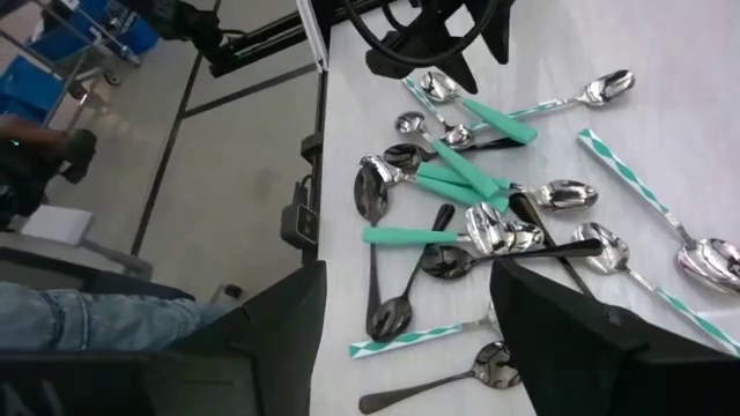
How far to go forward till I'm level with the teal handle at x=517, y=131, in cm?
approximately 32.3 cm
Where does the spoon at x=607, y=264 sit, left or right, with respect to the gripper?
right
The teal handle at x=517, y=131 - right of the hand or not? True or false?
true
